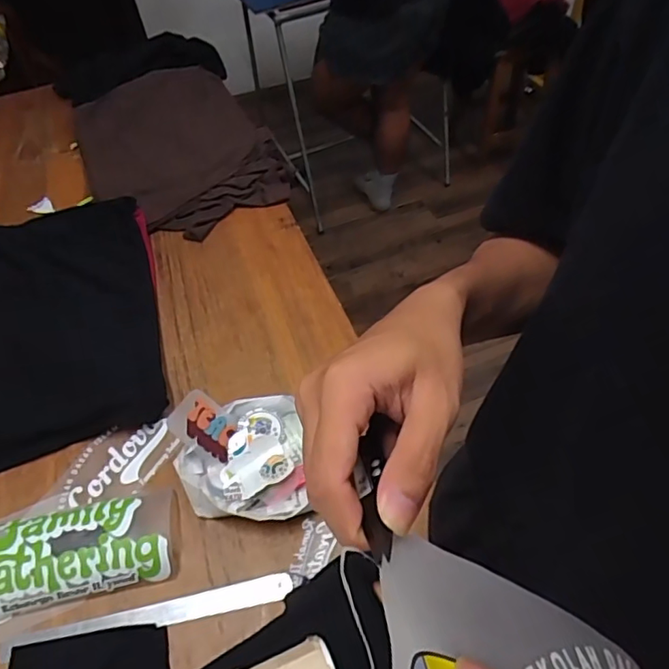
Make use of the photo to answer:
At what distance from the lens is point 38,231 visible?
999 mm

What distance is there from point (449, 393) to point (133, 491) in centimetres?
61.1

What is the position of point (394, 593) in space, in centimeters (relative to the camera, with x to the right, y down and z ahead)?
(2.1, 9.1, 19.3)

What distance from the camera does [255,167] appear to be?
1.096 metres

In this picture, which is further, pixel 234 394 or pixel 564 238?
pixel 234 394

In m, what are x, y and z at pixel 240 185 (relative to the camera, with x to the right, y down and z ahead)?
(-0.190, -0.300, 1.077)

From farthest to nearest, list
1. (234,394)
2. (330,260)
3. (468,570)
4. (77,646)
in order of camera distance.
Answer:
1. (330,260)
2. (234,394)
3. (77,646)
4. (468,570)

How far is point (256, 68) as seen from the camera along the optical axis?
8.153 ft

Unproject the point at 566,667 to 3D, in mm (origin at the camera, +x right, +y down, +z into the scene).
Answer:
(86, 123, 203)

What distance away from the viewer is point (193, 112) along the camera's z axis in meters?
1.229

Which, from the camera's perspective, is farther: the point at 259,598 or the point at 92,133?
the point at 92,133

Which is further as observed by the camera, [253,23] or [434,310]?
[253,23]

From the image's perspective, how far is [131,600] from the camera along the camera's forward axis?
0.652m

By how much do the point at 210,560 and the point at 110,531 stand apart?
0.125 meters

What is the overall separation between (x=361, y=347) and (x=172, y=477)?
57.2 centimetres

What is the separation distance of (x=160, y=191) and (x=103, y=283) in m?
0.226

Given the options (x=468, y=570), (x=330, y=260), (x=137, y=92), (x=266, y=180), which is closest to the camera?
(x=468, y=570)

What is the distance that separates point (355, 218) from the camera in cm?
221.5

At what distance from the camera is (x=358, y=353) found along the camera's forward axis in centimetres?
24.3

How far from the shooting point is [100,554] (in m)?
0.651

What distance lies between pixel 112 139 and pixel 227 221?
351 millimetres

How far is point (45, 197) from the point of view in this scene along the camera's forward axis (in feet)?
3.591

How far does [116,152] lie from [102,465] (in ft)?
2.286
